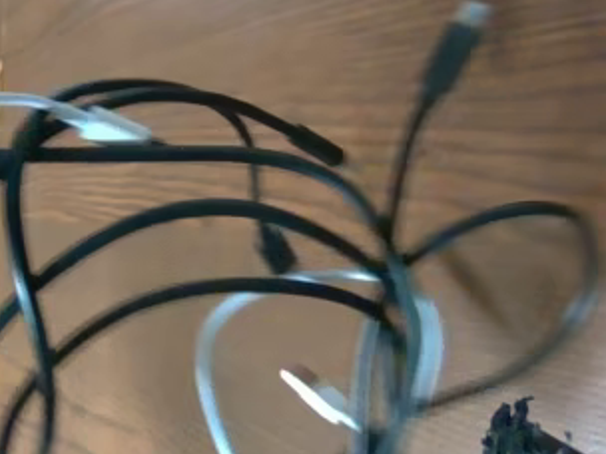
pixel [50, 4] further than 100 cm from cam
Answer yes or no.
No

how far between pixel [50, 4] and pixel [222, 94]
Use cm.
Approximately 38.6 cm

what depth is pixel [407, 106] at
Use cm.
Approximately 34.5 cm

Find the real distance, not the image one, between pixel [290, 18] and pixel [264, 18]. Use cm.
Approximately 2.8 cm

closest to cam between pixel [264, 18] and pixel [493, 206]?
Pixel [493, 206]

